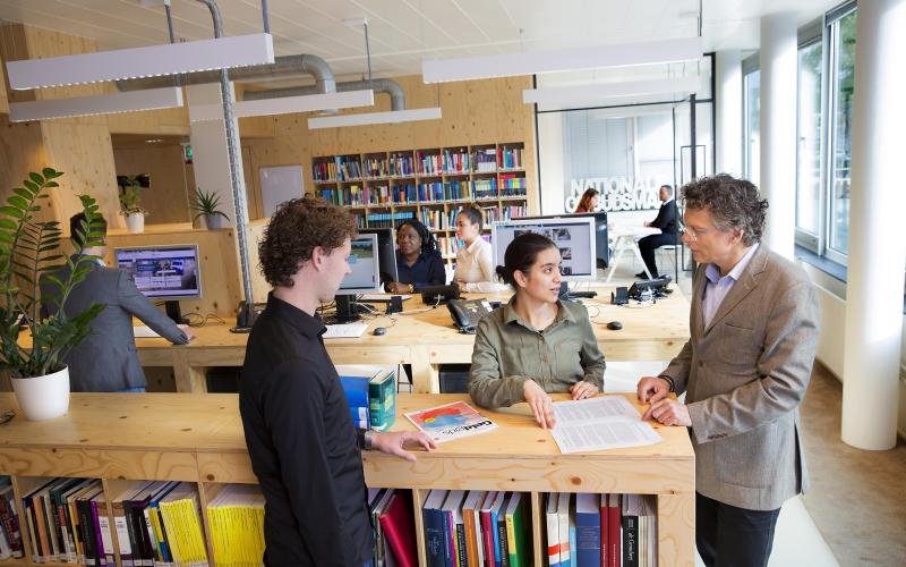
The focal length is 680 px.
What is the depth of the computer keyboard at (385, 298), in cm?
488.3
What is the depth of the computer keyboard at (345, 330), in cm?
388.7
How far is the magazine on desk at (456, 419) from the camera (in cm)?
213.5
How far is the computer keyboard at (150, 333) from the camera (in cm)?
408.2
